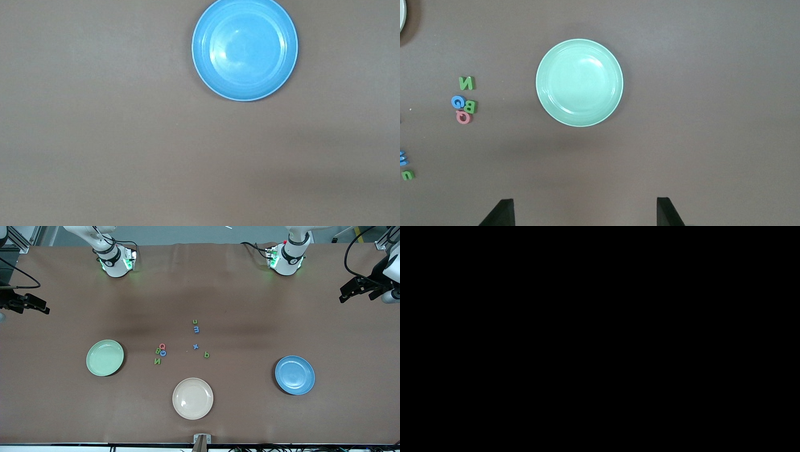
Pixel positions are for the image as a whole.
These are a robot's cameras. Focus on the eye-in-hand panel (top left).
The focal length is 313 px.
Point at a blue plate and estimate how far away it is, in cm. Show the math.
Location: (245, 46)
Opposite edges: (196, 71), (292, 23)
Apparent size = √((292 - 196)² + (71 - 23)²) = 107 px
Physical size ≈ 20.0 cm
Depth = focal length · physical size / apparent size = 313 · 20.0 / 107 = 58.5 cm
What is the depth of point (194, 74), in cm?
62.0
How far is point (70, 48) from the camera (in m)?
0.617
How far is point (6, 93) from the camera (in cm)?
63.2
